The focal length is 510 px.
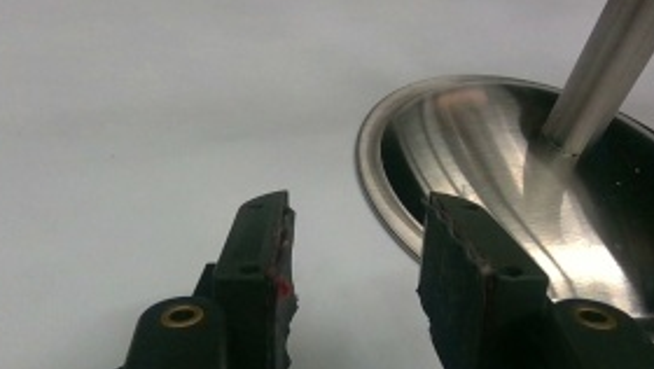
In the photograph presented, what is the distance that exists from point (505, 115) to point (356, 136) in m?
0.067

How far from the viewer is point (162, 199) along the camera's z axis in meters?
0.171

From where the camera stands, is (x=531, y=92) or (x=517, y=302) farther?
(x=531, y=92)

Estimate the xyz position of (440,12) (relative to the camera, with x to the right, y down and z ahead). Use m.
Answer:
(0.068, -0.103, 0.314)

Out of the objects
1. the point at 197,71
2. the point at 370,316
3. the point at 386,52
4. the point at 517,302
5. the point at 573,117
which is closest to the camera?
the point at 517,302

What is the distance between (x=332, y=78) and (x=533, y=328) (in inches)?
7.43

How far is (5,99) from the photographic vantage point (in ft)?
0.665

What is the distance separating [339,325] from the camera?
0.142 metres

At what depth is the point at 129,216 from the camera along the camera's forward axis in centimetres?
16.4

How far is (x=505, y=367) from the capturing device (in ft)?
0.237

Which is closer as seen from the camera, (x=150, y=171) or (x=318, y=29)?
(x=150, y=171)

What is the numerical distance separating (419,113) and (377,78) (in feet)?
0.120

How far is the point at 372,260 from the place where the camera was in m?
0.162

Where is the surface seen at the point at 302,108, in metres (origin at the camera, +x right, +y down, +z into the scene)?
(-0.011, -0.032, 0.222)

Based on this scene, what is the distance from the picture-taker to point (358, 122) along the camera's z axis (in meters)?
0.219

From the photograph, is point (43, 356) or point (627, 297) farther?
point (627, 297)

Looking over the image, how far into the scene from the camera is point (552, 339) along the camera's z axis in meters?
0.065

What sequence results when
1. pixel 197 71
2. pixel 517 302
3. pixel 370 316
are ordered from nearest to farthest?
pixel 517 302, pixel 370 316, pixel 197 71

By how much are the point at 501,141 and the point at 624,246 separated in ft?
0.200

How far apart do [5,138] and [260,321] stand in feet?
0.534

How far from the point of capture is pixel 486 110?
0.225 meters

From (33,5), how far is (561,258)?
27.4 cm

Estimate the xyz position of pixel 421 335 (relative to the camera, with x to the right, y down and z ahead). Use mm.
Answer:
(27, 43, 143)
